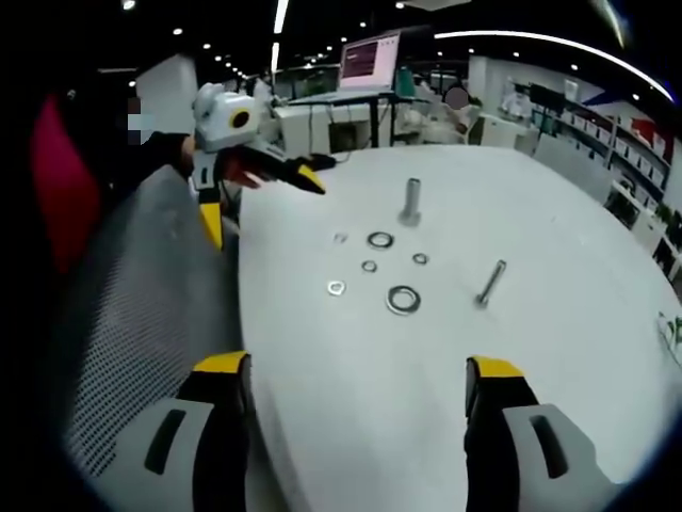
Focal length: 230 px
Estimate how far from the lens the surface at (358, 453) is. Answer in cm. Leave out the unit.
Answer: 12.2
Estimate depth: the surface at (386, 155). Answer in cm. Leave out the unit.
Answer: 57.0
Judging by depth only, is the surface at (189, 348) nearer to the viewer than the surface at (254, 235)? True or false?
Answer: true
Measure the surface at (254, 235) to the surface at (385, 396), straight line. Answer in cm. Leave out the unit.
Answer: 28.0
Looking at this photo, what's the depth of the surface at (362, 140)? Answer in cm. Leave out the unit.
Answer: 210.6
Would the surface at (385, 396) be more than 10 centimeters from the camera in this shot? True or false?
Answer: true
